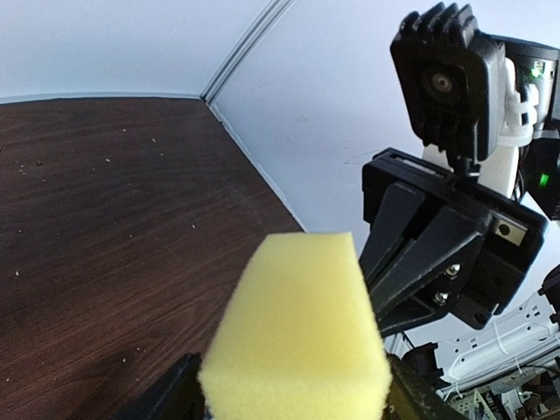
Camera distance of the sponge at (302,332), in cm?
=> Roughly 5.0 cm from the viewpoint.
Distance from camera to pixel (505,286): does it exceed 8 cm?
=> Yep.
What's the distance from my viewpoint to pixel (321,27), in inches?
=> The depth is 22.0 in.
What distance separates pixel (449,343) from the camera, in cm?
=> 38.7 cm or so.
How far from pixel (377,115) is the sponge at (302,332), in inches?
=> About 23.0 in, straight-line.
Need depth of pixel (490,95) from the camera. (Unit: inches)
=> 2.6 in from the camera.
